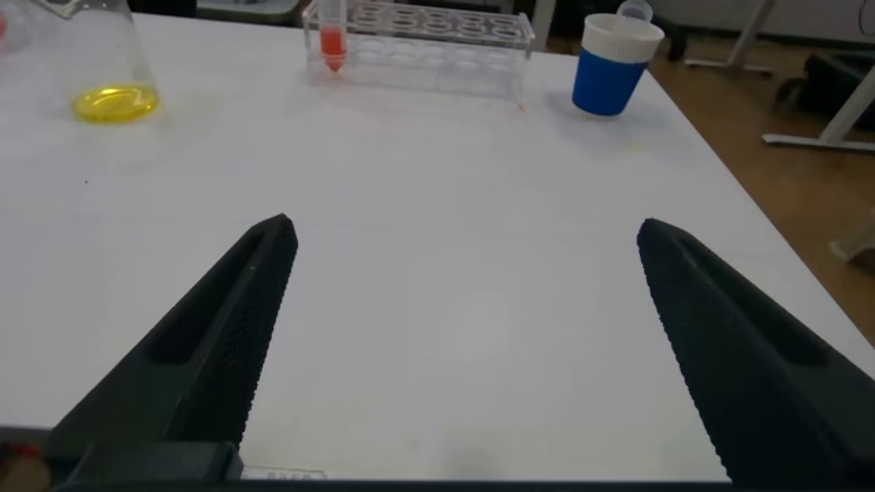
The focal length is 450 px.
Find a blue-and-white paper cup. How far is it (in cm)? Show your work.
Position in the image: (618, 52)
Endpoints: (579, 58), (641, 74)
Size in pixels = sqrt((641 - 579)^2 + (74 - 58)^2) = 64 px
Actual size: about 6.4 cm
Distance from the camera = focal length * actual size / size in pixels = 450 * 6.4 / 64 = 45.0 cm
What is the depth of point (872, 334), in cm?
126.1
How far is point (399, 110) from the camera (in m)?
0.473
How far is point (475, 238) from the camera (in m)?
0.339
